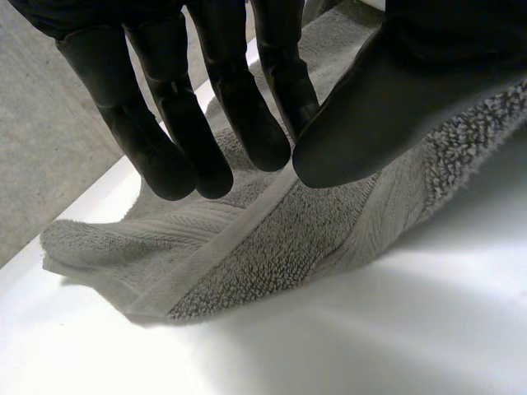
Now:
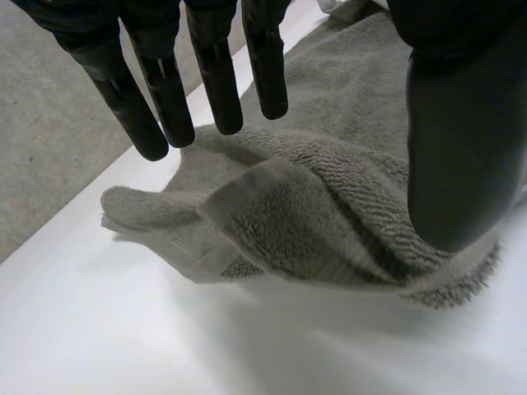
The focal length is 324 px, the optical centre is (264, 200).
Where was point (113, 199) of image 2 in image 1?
[52, 236]
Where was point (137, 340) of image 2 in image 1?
out of view
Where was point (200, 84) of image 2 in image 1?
hidden
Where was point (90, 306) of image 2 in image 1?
[16, 373]
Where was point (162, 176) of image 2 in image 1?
[124, 206]
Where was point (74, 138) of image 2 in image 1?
[36, 171]
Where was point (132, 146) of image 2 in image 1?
[101, 177]
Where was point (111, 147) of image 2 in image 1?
[78, 179]
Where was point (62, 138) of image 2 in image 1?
[21, 172]
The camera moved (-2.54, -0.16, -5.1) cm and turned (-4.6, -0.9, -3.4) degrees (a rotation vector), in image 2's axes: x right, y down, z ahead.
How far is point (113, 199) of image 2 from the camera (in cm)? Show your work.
Match in image 1: (52, 236)
Lens distortion: small
Without the rotation = (52, 236) rotated by (4.6, 0.9, 3.4) degrees = (59, 197)
Parallax in x = 59 - 113 = -54 px
Pixels from centre = 59 - 264 = -205 px
Depth = (focal length * move right - pixels from centre * move ahead) / parallax = (324 * (-2.54) - (-205) * (-5.1)) / (-54) = (-822.96 - 1045.5) / (-54) = -1868.46 / (-54) = 34.6 cm
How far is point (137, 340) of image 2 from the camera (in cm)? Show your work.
Match in image 1: out of view, so can't triangulate
Depth by eye: about 24.1 cm
